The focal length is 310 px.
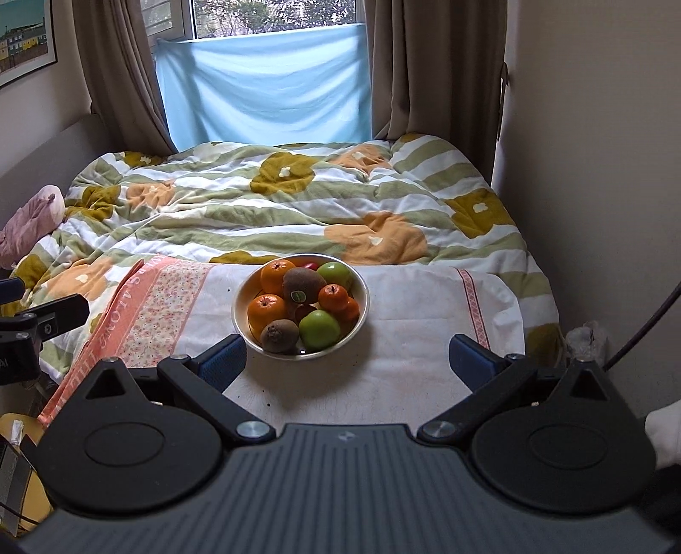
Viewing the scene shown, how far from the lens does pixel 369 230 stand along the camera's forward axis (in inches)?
36.15

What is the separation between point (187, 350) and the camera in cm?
42.1

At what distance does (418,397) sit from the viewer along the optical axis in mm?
366

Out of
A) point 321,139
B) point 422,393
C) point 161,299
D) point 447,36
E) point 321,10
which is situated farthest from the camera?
point 321,139

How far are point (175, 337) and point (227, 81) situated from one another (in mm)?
1482

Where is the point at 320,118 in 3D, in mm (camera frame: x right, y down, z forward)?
(-123, -745, 1538)

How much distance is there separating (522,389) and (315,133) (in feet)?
5.507

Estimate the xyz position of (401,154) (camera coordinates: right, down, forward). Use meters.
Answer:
(0.237, -0.443, 1.253)

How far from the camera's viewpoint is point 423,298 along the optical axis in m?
0.490

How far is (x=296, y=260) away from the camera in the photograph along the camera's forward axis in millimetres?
523

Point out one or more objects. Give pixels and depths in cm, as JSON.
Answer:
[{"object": "cloth", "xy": [128, 315], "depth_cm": 46.9}, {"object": "top kiwi", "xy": [304, 284], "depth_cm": 42.8}]

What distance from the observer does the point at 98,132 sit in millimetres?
1252

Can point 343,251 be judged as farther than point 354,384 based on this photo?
Yes

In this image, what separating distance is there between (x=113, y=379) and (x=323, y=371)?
351mm

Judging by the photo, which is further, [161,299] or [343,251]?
[343,251]

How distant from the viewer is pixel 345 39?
1.263 meters

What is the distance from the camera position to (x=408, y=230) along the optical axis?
0.876m

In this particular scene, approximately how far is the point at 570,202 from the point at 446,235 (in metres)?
0.460
